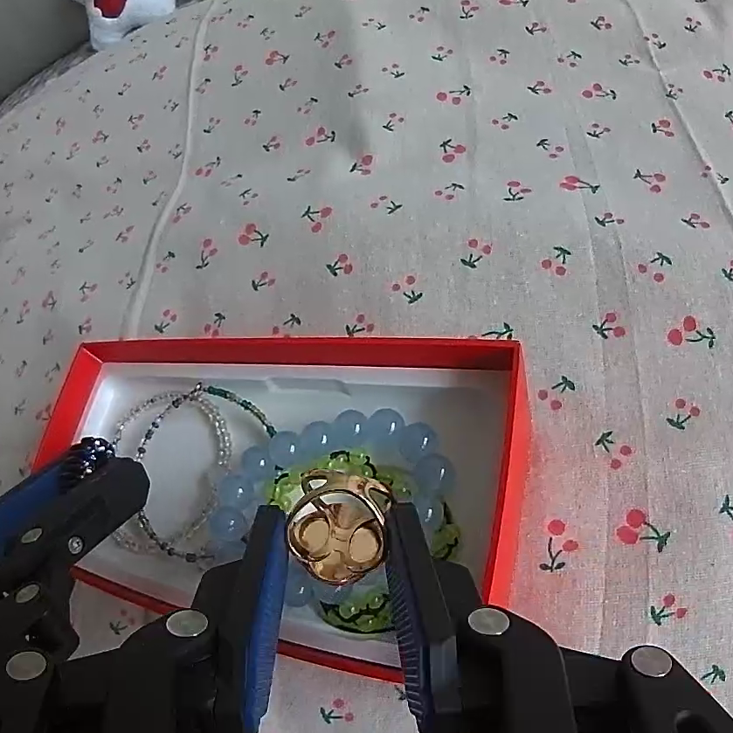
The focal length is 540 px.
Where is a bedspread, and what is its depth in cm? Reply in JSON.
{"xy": [716, 162], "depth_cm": 18.9}
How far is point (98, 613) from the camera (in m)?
0.21
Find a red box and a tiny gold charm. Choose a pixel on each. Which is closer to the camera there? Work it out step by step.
Red box: at (376, 358), depth: about 16.2 cm
Tiny gold charm: at (337, 516), depth: about 12.7 cm
Depths: 12.7 < 16.2
Answer: tiny gold charm
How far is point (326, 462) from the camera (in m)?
0.16
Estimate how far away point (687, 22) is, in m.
0.21
